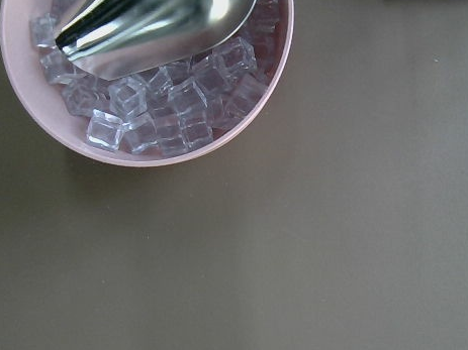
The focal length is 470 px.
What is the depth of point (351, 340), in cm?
40.1
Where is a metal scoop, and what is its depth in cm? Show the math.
Pixel: (136, 22)
Edges: (58, 26), (240, 26)
Size in pixels = 240 − 58 = 182 px
True size ≈ 13.6 cm
Depth = focal length × true size ÷ size in pixels = 470 × 13.6 ÷ 182 = 35.1 cm
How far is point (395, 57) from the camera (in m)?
0.41
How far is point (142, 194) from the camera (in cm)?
41.3
